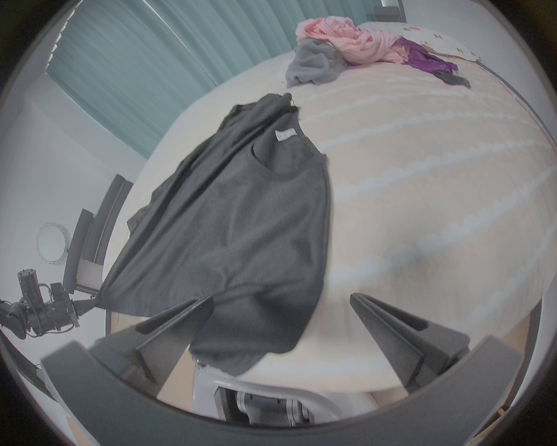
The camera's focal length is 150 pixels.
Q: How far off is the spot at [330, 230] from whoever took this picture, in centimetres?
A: 13.9 cm
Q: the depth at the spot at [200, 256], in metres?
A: 0.192 m
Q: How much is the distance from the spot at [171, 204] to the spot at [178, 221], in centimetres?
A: 6.8 cm
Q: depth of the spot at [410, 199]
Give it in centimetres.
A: 11.5 cm
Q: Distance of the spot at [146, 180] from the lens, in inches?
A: 20.5 in
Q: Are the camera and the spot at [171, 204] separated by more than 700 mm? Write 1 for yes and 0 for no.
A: 0
